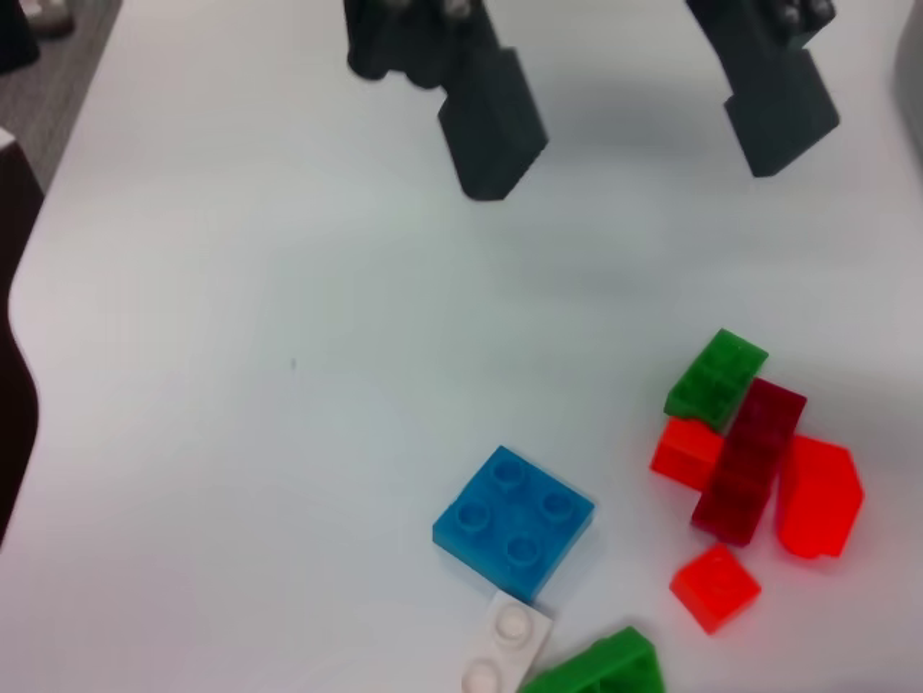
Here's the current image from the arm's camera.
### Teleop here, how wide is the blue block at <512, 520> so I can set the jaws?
Roughly 3.2 cm.

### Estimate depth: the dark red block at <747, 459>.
Depth: 23.9 cm.

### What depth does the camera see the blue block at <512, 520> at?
It's roughly 23.0 cm from the lens.

